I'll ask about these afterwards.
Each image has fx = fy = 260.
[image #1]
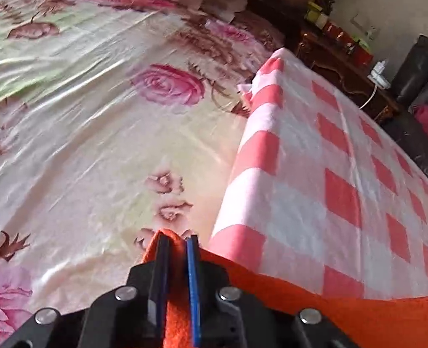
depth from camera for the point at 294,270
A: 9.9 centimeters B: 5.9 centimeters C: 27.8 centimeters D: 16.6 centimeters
D: 16.6 centimeters

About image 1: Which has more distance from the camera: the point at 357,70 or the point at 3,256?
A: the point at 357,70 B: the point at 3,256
A: the point at 357,70

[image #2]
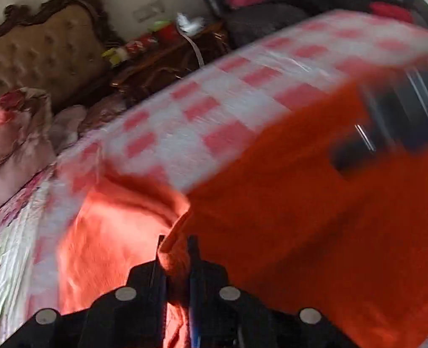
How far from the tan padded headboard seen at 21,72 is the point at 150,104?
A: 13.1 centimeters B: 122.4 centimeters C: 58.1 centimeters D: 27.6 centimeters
B: 122.4 centimeters

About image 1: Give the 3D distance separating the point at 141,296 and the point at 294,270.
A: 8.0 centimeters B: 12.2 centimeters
B: 12.2 centimeters

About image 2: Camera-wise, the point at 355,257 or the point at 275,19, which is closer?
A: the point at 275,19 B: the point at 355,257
B: the point at 355,257

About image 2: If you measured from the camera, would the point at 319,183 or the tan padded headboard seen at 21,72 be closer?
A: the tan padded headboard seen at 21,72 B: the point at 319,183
B: the point at 319,183

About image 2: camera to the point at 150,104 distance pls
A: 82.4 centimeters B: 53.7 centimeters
B: 53.7 centimeters

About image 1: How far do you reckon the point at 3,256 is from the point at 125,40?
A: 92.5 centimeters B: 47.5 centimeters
B: 47.5 centimeters

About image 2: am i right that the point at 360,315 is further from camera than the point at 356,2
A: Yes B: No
B: No

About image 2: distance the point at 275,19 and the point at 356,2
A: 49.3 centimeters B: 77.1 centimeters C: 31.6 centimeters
C: 31.6 centimeters

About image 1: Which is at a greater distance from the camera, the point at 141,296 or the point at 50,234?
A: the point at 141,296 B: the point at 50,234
B: the point at 50,234

